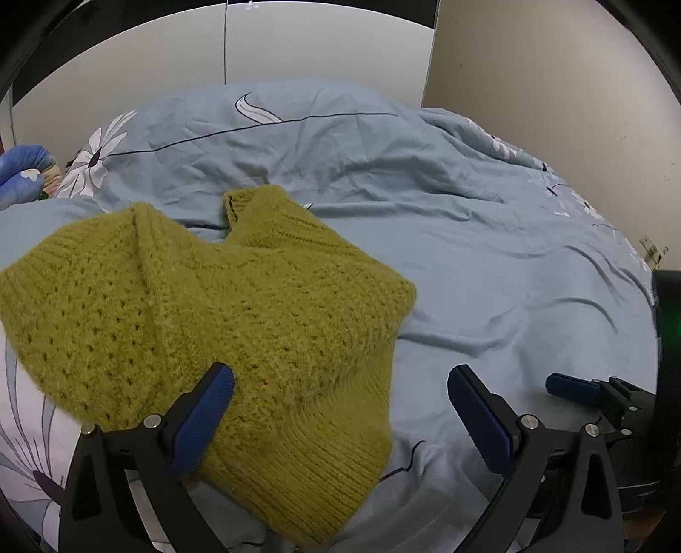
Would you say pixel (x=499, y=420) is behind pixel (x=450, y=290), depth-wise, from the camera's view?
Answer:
No
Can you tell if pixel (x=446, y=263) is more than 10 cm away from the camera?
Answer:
Yes
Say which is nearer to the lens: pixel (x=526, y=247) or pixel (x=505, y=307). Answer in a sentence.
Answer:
I'd say pixel (x=505, y=307).
